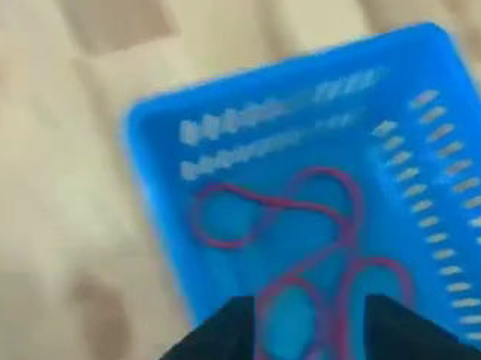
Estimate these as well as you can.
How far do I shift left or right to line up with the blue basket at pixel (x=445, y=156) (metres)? right by 0.054
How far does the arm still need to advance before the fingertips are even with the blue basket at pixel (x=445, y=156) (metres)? 0.079
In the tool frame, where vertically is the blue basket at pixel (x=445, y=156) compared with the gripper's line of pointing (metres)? up by 0.022
